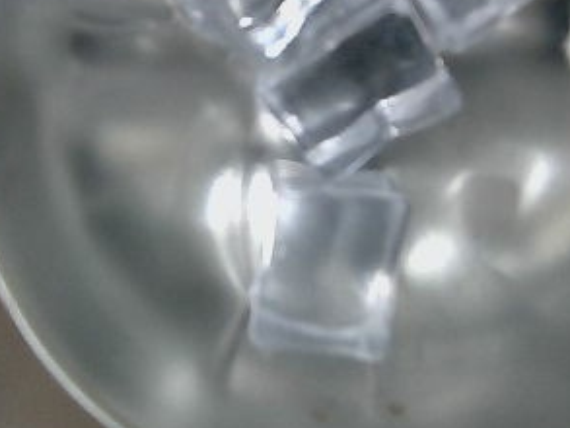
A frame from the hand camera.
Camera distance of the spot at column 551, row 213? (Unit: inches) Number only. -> 6.4
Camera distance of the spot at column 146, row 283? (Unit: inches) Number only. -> 5.9
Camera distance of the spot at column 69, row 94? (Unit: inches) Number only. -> 6.3
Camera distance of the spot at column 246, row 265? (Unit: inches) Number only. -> 6.2
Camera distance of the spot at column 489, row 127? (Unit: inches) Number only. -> 6.7
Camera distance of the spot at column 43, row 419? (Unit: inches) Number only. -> 12.3
